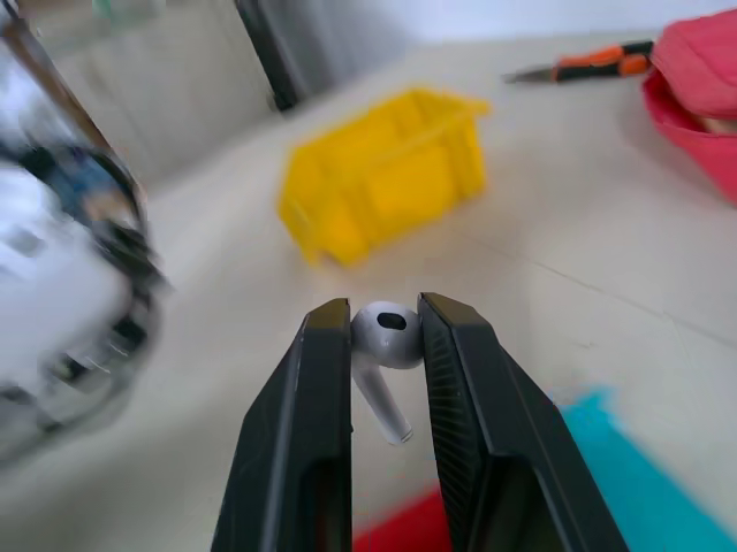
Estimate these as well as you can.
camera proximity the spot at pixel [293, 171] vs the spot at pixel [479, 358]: spot at pixel [479, 358]
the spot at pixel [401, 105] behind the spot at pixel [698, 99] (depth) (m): 0.152
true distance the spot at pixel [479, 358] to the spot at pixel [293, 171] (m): 0.382
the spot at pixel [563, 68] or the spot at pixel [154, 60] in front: spot at pixel [563, 68]
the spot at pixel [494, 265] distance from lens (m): 0.333
